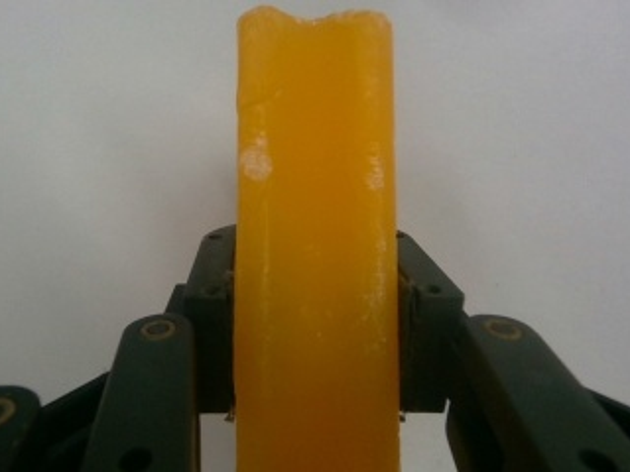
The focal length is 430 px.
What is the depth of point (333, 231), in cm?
8.0
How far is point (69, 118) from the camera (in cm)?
17.3
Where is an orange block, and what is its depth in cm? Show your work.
Location: (315, 337)
Endpoints: (237, 239), (394, 239)
Size in the image = 394 - 237 = 157 px
True size ≈ 3.0 cm
Distance = focal length · true size / size in the image = 430 · 3.0 / 157 = 8.2 cm
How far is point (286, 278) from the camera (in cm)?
7.9
